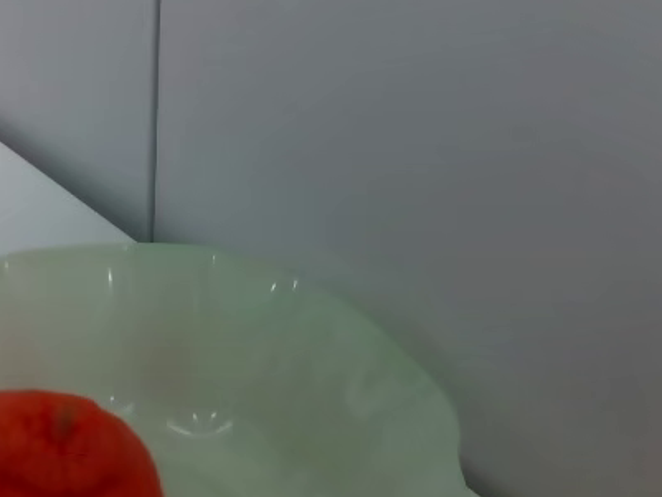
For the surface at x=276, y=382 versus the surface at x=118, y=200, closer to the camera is the surface at x=276, y=382.
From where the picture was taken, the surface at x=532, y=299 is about 33.8 centimeters away.
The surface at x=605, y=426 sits 34.0 centimeters from the camera.
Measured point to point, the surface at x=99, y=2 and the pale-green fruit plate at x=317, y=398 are 19.4 centimeters apart.
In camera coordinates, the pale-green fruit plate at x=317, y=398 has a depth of 36.7 centimeters.
